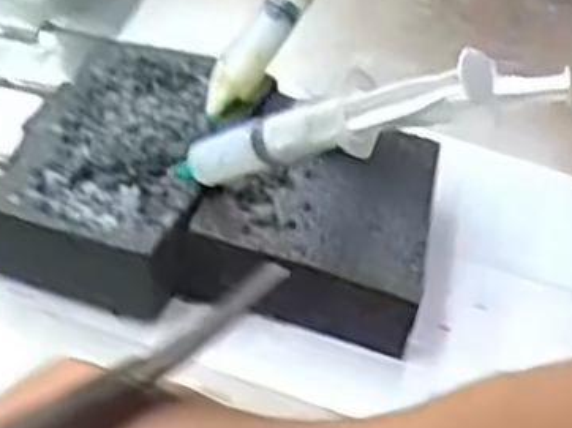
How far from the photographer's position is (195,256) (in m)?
0.396

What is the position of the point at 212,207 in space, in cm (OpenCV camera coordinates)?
(-2.7, -0.2, 40.3)

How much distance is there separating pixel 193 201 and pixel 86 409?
0.161 meters

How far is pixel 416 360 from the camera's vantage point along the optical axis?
1.316 feet

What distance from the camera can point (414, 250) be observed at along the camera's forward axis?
40.1 centimetres

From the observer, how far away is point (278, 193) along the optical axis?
413mm

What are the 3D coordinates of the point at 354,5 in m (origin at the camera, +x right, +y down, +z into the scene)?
(0.036, -0.109, 0.575)

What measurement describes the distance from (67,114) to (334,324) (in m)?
0.138

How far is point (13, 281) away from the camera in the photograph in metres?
0.409

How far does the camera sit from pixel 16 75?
1.987 ft

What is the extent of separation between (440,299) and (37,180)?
0.161 m

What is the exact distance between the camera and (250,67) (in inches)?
17.44

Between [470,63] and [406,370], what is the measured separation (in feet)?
0.431

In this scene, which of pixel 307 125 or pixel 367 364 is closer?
pixel 307 125

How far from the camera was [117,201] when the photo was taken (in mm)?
408

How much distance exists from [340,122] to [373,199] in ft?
0.242

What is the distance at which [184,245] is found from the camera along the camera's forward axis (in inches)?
15.53

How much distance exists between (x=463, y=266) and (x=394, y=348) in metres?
0.059

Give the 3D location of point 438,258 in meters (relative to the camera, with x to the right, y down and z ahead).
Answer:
(0.062, 0.018, 0.437)
